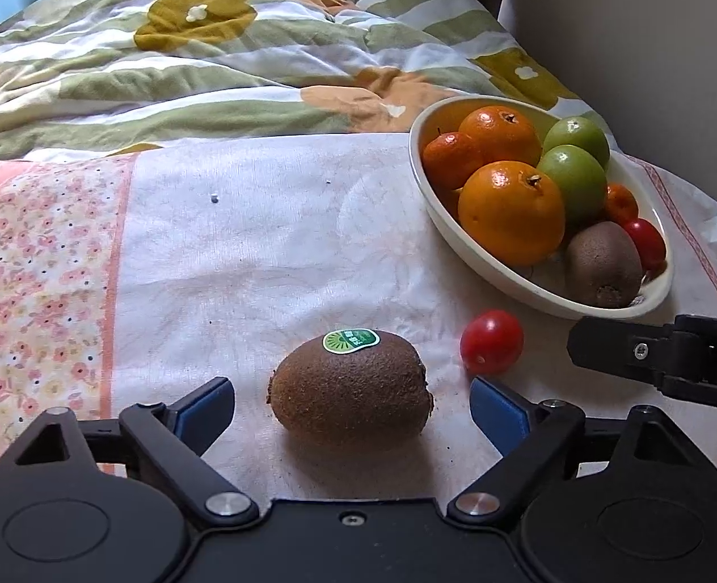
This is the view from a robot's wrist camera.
Of point x=349, y=84 and point x=539, y=336, the one in front from the camera's view is point x=539, y=336.
Out of point x=574, y=220 and point x=632, y=134, the one further from the camera is point x=632, y=134.
Looking through the camera, point x=248, y=331 is about 20 cm away.
From where the picture was taken, point x=314, y=411 is about 15 cm away.
